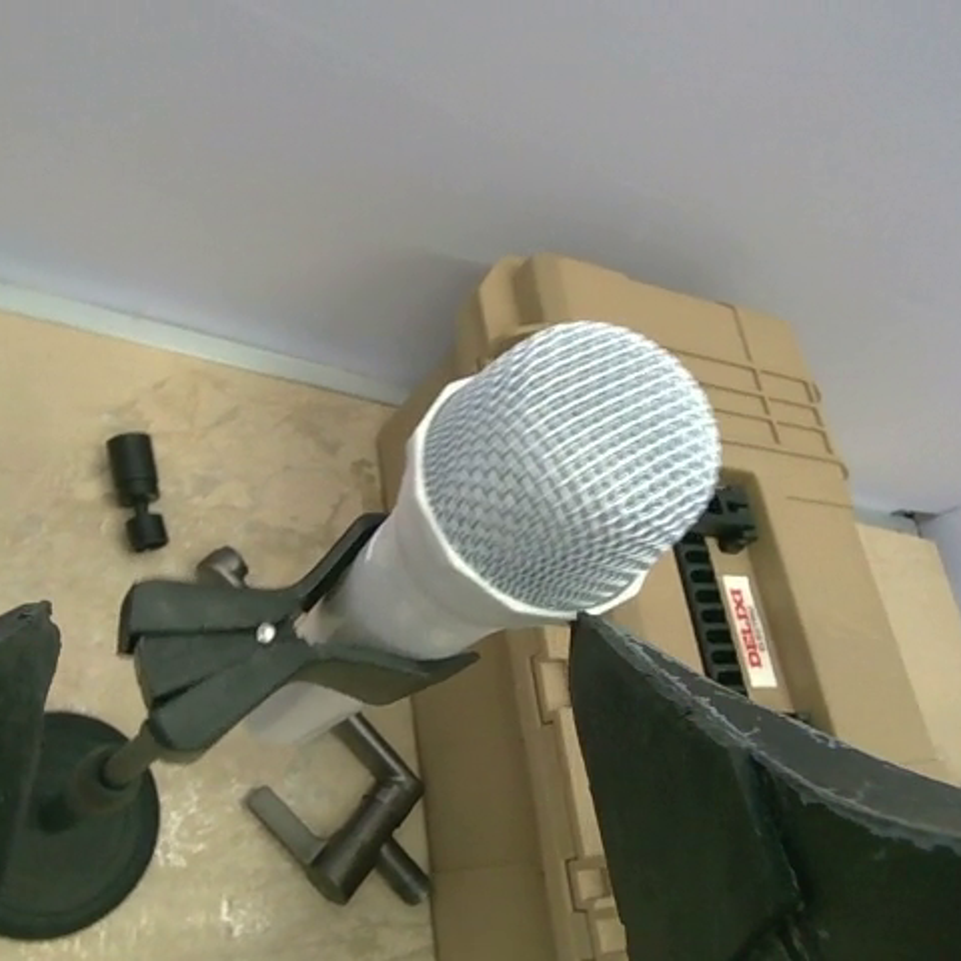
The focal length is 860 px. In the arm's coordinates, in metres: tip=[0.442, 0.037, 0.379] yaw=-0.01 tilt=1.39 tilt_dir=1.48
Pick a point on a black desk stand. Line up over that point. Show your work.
Black desk stand: pixel (207, 635)
Spot straight below the gripper: (215, 712)
Offset right in the image ~ -0.004 m
Offset up in the image ~ 0.018 m
Image right, in the arm's axes = (cos(yaw), sin(yaw)) = (cos(-0.01), sin(-0.01)) = (1.000, -0.010)
Image up, in the arm's axes = (-sin(yaw), cos(yaw)) = (0.010, 1.000)
Move = offset right * image right + offset up * image up = -0.004 * (1.000, -0.010) + 0.018 * (0.010, 1.000) = (-0.004, 0.018) m
New position = tip + move = (0.442, 0.037) + (-0.004, 0.018) = (0.438, 0.055) m
Length of the move = sqrt((-0.004)**2 + 0.018**2) = 0.018 m
Lined up before the move (within 0.02 m)? 0.018 < 0.02, so yes
